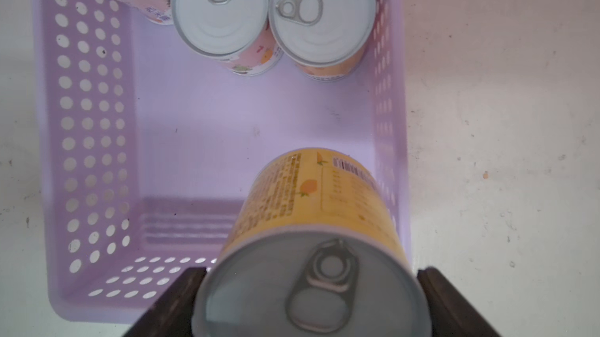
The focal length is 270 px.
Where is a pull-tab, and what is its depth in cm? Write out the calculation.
Pixel: (288, 6)
Endpoints: (276, 9), (322, 9)
Span in pixels = 322 - 276 = 46 px
Real span ≈ 3.4 cm
Depth = focal length · real span / span in pixels = 270 · 3.4 / 46 = 20.0 cm
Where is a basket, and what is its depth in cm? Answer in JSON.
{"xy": [162, 132], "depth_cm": 26.7}
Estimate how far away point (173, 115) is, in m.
0.266
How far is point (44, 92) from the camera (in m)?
0.194
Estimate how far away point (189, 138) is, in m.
0.264
